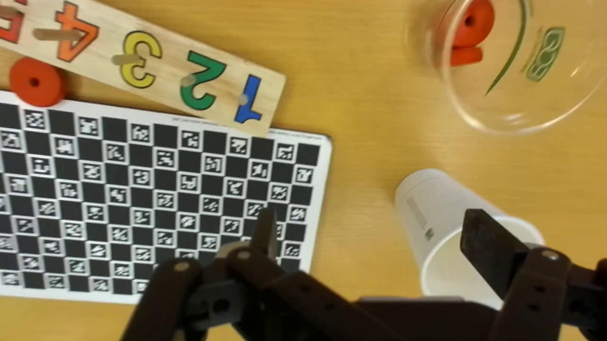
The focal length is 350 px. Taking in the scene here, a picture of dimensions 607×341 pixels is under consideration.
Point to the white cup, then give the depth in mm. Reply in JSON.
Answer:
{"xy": [422, 213], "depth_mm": 270}

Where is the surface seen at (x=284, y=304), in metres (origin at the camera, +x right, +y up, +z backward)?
(-0.005, -0.033, -0.087)

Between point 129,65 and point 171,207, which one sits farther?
point 171,207

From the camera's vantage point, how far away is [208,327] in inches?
4.48

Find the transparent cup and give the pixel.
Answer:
(545,54)

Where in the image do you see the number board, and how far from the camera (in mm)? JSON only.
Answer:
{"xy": [166, 80], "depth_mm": 261}

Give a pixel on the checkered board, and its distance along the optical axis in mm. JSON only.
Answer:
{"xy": [142, 203], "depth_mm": 309}

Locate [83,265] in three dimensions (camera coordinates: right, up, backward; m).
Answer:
(-0.209, -0.088, -0.328)

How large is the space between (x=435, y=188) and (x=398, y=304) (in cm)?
20.9

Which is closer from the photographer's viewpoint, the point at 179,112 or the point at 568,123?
the point at 179,112

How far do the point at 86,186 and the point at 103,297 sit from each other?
0.121m

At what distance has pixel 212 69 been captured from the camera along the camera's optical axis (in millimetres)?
260

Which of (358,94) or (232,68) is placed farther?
(358,94)

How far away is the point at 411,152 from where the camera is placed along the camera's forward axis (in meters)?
0.317

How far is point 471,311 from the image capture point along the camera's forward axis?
9.2 centimetres

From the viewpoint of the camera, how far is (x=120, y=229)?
31.7 cm

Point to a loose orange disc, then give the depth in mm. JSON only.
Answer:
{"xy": [48, 93], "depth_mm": 260}

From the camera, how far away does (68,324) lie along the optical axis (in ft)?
1.209

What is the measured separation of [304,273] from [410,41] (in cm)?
23.6

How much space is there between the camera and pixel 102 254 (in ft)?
1.067

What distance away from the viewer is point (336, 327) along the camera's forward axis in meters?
0.077

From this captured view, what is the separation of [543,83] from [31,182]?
391mm

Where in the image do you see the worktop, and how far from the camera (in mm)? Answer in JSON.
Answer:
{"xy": [355, 94], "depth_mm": 291}
